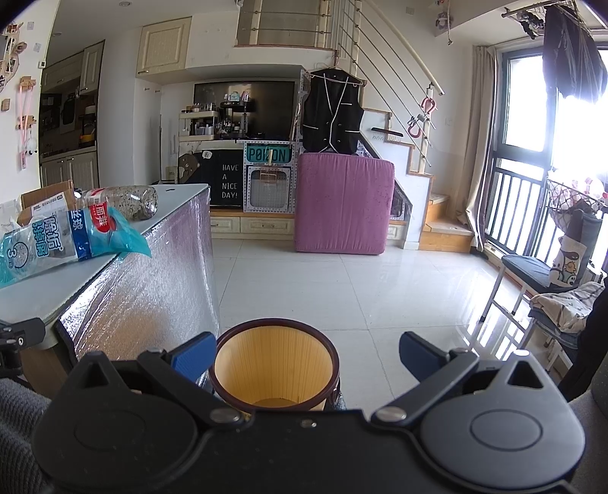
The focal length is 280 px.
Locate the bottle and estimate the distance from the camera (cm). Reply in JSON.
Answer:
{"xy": [129, 201], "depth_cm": 41.8}

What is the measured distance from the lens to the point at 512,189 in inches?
82.40

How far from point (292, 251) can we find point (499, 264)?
1.935m

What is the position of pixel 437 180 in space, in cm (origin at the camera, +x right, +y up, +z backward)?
(133.2, 86.8, -265.9)

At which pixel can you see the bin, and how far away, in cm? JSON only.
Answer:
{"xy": [273, 365], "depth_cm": 62.8}

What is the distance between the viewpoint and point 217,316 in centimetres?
86.4

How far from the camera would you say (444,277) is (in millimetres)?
2031

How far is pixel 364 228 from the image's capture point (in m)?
2.136

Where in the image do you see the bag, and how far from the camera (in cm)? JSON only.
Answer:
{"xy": [68, 243], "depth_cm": 25.1}

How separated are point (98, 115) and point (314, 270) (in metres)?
2.379

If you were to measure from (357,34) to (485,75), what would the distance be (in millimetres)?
1461

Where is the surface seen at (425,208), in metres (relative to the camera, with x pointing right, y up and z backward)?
(1.012, 0.488, -2.319)

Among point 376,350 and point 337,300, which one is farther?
point 337,300

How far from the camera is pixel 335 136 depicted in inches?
77.74

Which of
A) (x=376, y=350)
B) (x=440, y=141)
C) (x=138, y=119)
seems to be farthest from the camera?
(x=440, y=141)

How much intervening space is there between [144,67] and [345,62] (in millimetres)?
1647

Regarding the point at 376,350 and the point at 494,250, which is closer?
the point at 376,350

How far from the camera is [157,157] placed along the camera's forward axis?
2348mm

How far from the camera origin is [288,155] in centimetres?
207.1

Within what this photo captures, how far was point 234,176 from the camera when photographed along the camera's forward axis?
2.178 meters
